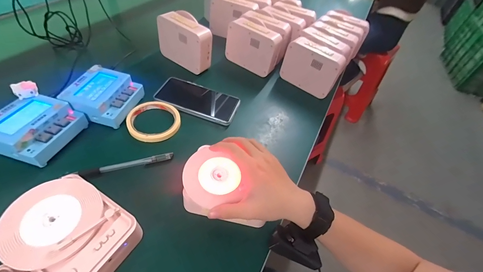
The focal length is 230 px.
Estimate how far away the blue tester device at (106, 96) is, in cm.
43.6
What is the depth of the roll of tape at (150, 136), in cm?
43.8
